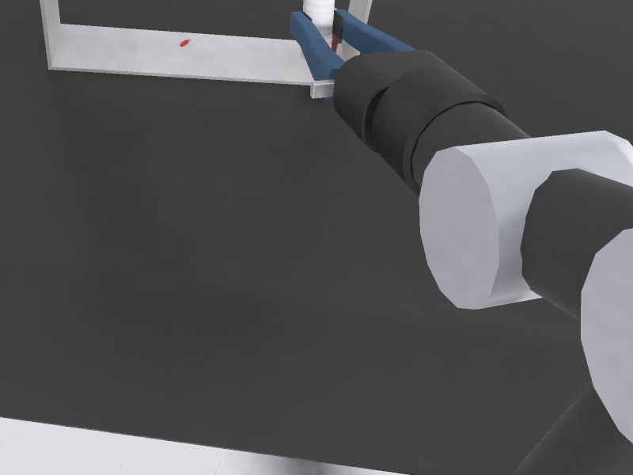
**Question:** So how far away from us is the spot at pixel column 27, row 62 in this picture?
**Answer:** 1.82 meters.

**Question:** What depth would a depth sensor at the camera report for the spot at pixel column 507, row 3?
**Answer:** 2.31 meters.

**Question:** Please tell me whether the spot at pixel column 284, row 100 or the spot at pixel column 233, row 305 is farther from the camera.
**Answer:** The spot at pixel column 284, row 100.

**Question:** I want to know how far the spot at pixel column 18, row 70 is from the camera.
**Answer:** 1.80 meters.

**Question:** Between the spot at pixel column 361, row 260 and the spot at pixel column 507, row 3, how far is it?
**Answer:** 1.14 meters.

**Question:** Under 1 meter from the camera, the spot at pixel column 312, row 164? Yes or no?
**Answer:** No.

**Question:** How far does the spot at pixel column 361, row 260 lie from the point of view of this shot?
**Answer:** 1.58 meters.

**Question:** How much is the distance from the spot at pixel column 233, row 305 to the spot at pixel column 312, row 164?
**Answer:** 0.42 meters.

